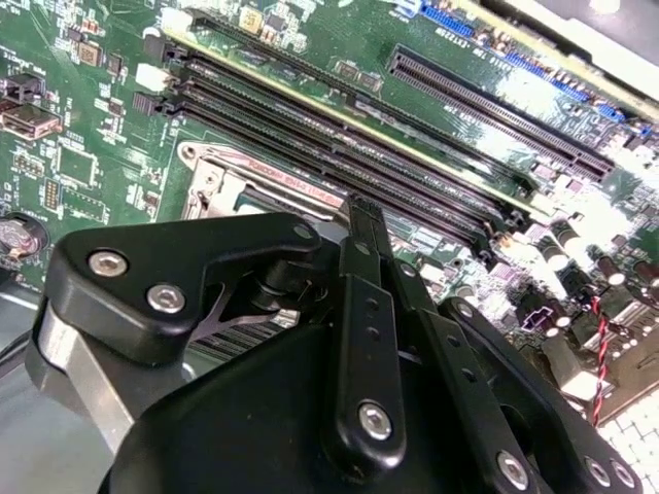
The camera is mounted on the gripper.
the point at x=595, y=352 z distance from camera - 7.2 inches.
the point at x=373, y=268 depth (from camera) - 4.4 inches.
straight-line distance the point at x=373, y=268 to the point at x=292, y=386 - 2.0 inches.
